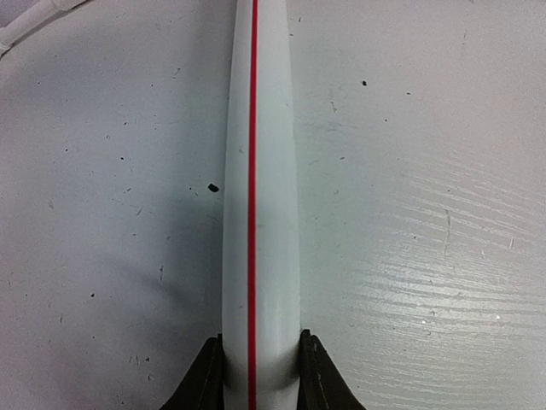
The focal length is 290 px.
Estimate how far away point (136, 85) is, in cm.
15.1
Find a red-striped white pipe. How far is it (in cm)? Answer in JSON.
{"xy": [260, 298], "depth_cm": 8.9}
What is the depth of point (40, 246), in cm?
13.5
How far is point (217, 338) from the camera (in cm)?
9.3
